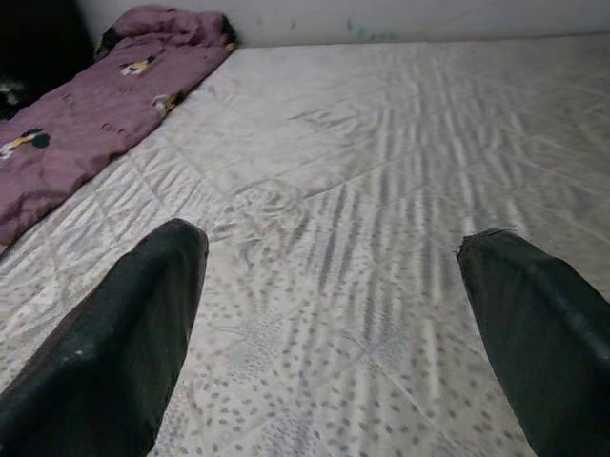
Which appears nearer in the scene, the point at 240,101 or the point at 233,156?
the point at 233,156

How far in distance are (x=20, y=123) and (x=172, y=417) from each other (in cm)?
96.8

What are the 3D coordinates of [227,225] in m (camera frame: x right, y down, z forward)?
(-0.130, 0.001, 0.646)

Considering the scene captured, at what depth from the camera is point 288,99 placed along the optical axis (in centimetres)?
100.6

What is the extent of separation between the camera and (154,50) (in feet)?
4.26

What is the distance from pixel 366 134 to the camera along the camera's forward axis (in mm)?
825

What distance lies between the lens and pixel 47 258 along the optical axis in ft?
2.08

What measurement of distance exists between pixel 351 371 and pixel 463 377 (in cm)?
12.0

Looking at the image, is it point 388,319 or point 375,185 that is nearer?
point 388,319

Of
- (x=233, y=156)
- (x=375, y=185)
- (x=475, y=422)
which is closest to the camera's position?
(x=475, y=422)

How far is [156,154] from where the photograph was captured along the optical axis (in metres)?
0.85

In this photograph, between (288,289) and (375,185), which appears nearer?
(288,289)

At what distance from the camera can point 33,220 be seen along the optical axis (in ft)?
2.29

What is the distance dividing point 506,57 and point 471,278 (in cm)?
121.5

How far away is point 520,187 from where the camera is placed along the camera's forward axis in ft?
2.15

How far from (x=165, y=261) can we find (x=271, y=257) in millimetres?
507

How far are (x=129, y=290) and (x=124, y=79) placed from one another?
1288mm

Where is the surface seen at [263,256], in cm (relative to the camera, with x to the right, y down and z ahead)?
(-6.3, 4.8, 58.2)

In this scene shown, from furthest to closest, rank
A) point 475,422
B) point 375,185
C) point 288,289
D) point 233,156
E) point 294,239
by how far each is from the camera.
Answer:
point 233,156 > point 375,185 > point 294,239 > point 288,289 > point 475,422

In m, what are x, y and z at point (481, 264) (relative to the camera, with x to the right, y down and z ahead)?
(0.042, 0.009, 0.092)

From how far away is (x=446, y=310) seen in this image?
0.48 meters

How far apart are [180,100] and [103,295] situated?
3.638ft

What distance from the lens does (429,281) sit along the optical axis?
0.52 meters
